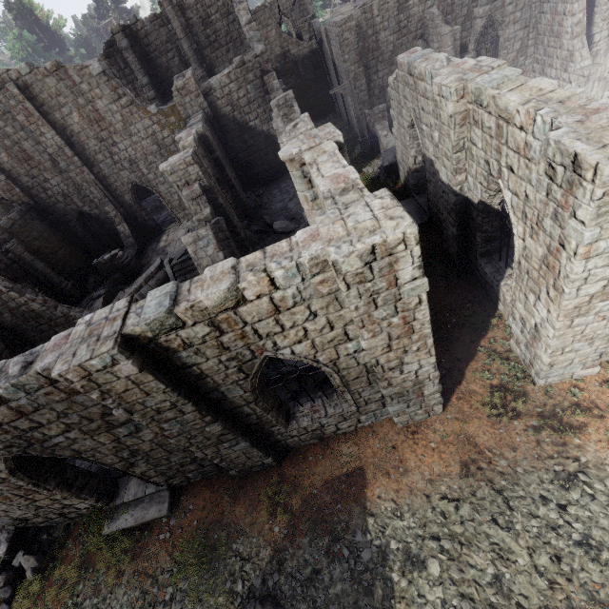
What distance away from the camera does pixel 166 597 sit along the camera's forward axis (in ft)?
25.9

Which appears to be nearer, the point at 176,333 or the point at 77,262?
the point at 176,333

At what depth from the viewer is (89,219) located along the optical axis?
77.6 feet

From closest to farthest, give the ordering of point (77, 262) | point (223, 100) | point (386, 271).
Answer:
point (386, 271) < point (223, 100) < point (77, 262)

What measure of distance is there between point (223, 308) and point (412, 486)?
6.49 meters

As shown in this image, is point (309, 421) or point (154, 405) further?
point (309, 421)

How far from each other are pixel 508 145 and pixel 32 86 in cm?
2495

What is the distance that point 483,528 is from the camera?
21.4 feet

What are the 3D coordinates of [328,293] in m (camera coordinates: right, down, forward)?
(0.42, -0.19, 5.22)

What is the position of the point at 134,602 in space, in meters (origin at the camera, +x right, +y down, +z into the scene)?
(-4.51, 7.92, 8.09)

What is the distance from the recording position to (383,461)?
8188 mm

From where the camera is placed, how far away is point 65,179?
69.8 feet

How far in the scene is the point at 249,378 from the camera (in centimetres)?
653

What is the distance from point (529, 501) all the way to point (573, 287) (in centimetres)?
466

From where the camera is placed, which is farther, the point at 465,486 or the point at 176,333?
the point at 465,486

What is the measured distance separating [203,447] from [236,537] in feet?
9.43

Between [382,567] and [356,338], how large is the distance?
5161 millimetres

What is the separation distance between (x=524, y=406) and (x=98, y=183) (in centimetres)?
2674

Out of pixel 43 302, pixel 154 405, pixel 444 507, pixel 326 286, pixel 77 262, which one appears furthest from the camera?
pixel 77 262

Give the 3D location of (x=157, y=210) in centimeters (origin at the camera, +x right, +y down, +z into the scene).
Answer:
(-1403, -895, 2906)

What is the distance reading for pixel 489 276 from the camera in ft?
31.6

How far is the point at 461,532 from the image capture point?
6.63 m

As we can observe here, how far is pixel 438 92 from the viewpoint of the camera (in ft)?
27.2
